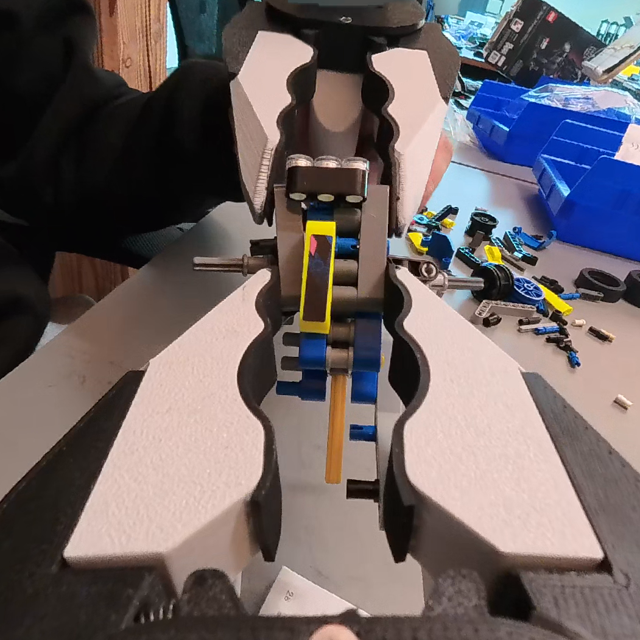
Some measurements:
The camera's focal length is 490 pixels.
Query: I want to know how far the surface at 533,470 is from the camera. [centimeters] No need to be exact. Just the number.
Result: 7
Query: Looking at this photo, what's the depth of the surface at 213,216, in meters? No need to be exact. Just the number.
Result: 0.44
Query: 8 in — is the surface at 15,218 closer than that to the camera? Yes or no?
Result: no
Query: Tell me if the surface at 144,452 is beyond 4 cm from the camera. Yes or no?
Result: yes
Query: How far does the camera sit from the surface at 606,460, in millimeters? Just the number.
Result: 75
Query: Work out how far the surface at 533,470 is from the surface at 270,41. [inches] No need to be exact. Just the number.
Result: 7
